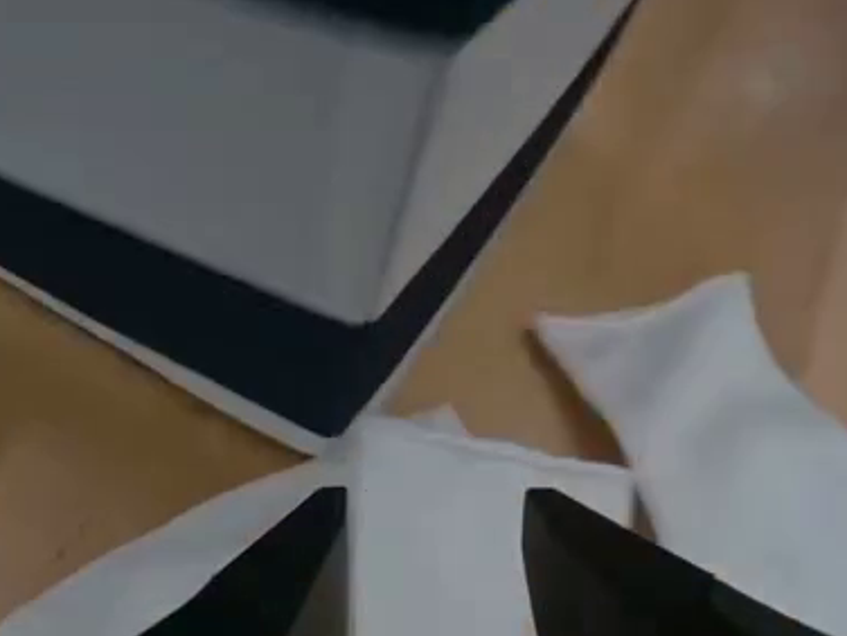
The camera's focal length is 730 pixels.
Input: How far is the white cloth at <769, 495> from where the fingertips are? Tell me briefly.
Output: Estimated at 6.7 inches.
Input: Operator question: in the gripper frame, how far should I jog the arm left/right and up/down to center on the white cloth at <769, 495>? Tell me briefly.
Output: It's 4.6 inches right and 2.1 inches down.
